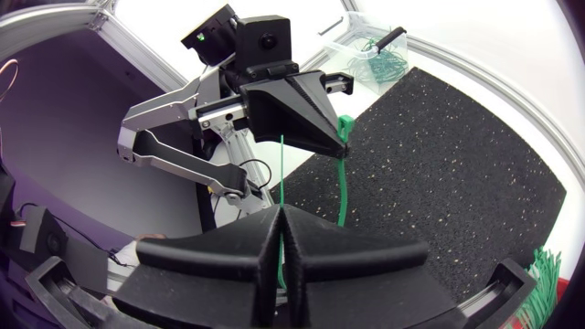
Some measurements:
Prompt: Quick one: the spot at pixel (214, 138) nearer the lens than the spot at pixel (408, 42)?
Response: no

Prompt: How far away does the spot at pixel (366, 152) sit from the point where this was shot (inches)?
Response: 19

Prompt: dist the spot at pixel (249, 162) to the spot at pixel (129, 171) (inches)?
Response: 54

